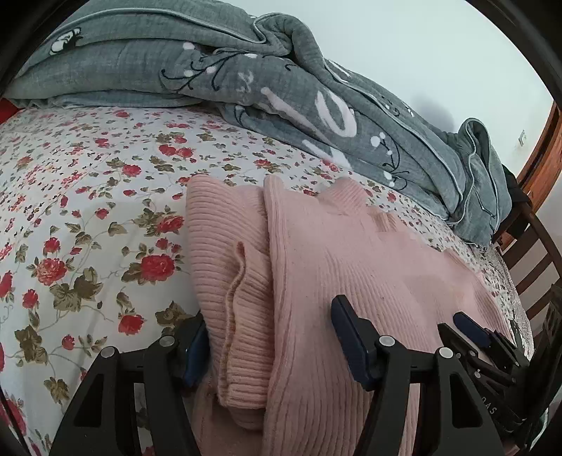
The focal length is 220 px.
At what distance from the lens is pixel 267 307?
0.303ft

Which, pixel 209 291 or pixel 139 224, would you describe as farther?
pixel 139 224

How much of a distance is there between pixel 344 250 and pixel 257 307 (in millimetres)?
91

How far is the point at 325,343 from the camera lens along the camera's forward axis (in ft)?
0.30

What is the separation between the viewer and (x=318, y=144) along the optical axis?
0.33 m

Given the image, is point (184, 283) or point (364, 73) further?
point (364, 73)

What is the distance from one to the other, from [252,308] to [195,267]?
0.03 meters

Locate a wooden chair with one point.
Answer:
(520,248)

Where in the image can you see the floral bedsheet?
[88, 196]

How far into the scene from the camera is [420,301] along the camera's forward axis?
0.16m

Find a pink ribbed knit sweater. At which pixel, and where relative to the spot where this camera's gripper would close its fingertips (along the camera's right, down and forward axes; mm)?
(351,253), offset (56, -28, 27)

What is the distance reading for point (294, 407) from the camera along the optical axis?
6.5cm

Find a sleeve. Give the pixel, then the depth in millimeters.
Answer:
(228, 267), 97 millimeters

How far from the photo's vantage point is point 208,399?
0.07m

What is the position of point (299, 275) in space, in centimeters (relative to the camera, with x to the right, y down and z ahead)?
(1.2, 1.6, 11.2)

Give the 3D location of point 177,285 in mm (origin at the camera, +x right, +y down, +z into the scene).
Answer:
(-57, 24, 113)

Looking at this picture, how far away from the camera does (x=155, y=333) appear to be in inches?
3.49

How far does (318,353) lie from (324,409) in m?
0.03

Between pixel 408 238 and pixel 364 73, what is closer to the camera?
pixel 408 238

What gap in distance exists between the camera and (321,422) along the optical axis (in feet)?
0.20

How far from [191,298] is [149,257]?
3.7cm
